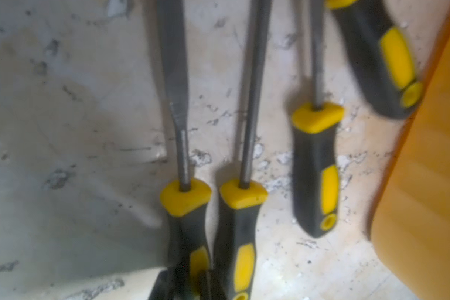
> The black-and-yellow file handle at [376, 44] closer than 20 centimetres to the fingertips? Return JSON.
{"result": true}
